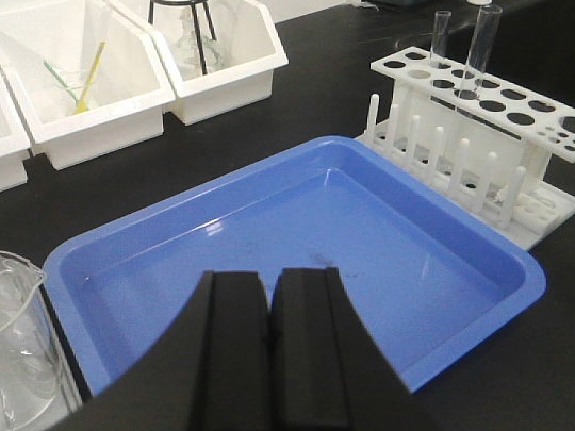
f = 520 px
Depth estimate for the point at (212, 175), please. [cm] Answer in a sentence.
The estimated depth of the point at (212, 175) from the camera is 56.0 cm.

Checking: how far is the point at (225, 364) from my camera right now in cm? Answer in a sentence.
Measured from the camera, the point at (225, 364) is 9.5 cm away.

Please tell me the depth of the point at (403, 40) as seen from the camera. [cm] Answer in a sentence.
From the viewpoint of this photo, the point at (403, 40) is 82.5 cm away.

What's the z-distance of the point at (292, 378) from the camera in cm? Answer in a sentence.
The camera sees the point at (292, 378) at a depth of 8.8 cm.

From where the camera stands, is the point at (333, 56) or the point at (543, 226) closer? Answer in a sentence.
The nearer to the camera, of the point at (333, 56) and the point at (543, 226), is the point at (543, 226).

